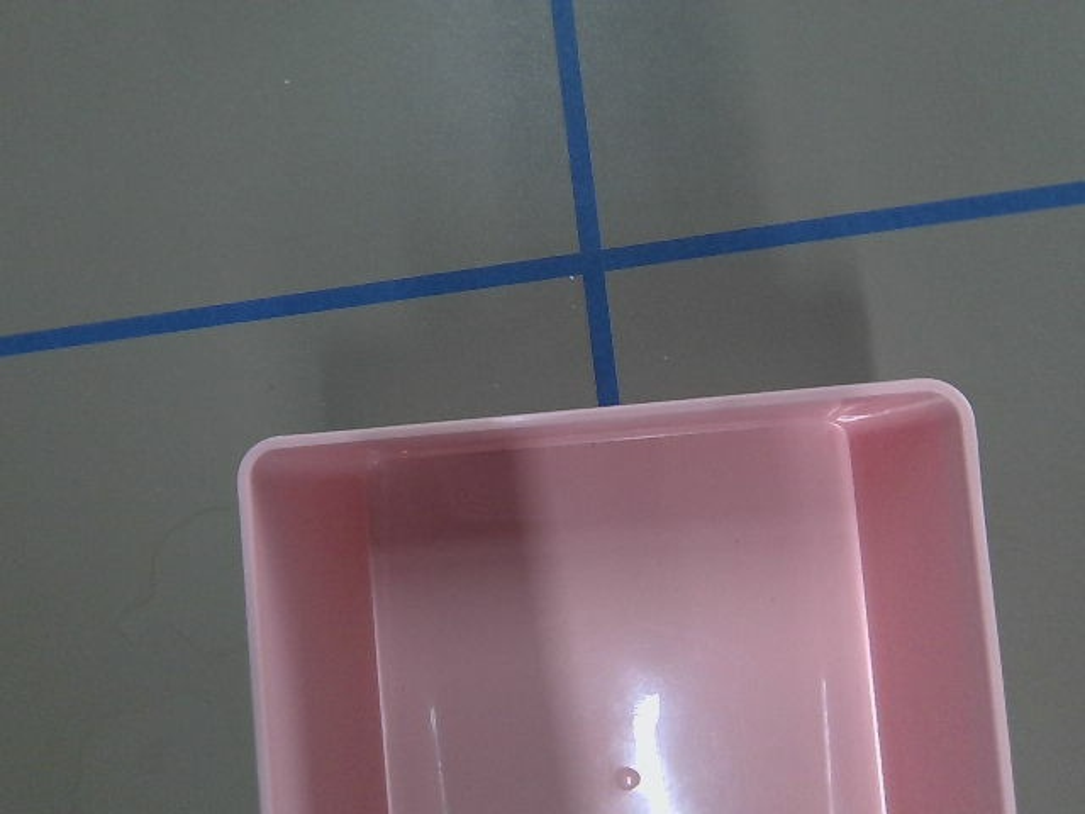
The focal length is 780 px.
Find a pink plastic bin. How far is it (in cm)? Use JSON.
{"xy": [709, 606], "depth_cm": 35.3}
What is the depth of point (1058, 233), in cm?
34.8
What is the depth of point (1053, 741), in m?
0.340
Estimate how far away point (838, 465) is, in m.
0.351
